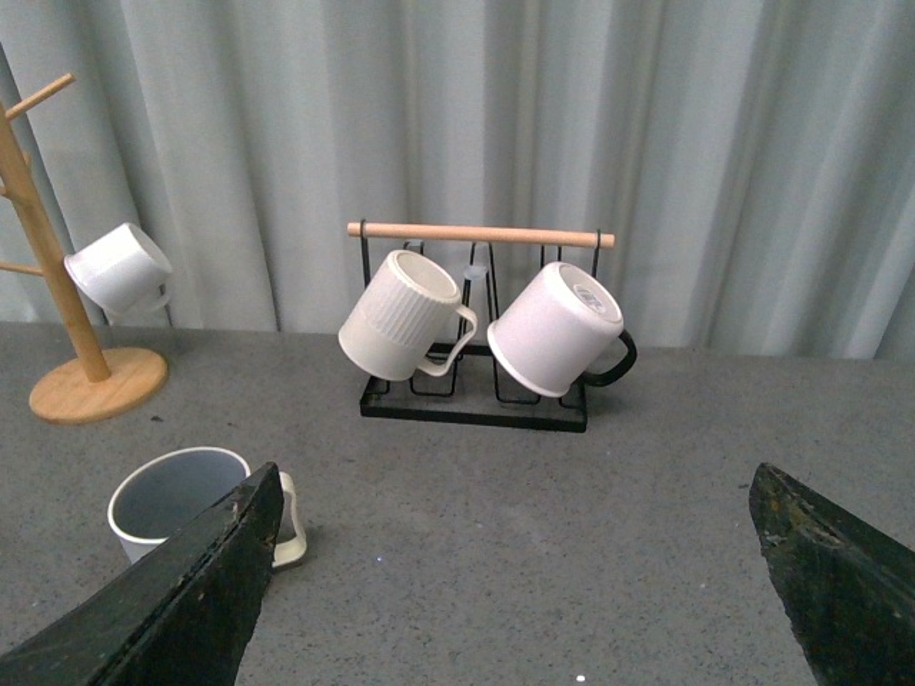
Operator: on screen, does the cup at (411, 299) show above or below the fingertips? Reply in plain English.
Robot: In the image, the cup at (411, 299) is above the fingertips.
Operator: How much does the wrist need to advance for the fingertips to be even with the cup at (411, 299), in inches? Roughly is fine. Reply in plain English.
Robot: Along where the gripper points, the separation between its tips and the cup at (411, 299) is 14 in.
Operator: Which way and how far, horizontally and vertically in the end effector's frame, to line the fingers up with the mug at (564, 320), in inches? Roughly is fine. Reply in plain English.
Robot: The alignment correction needed for the mug at (564, 320) in the gripper's frame is 3 in to the right and 6 in down.
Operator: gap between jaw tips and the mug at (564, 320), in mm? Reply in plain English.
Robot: The mug at (564, 320) lies roughly 376 mm from the fingertips.
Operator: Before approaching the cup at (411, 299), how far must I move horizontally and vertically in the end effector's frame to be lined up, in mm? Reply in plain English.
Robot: To line the gripper up with the cup at (411, 299) in its own frame, it should move 50 mm to the left and 135 mm down.
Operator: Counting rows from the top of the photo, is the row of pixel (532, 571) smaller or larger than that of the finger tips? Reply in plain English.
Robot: The row number is larger for pixel (532, 571).
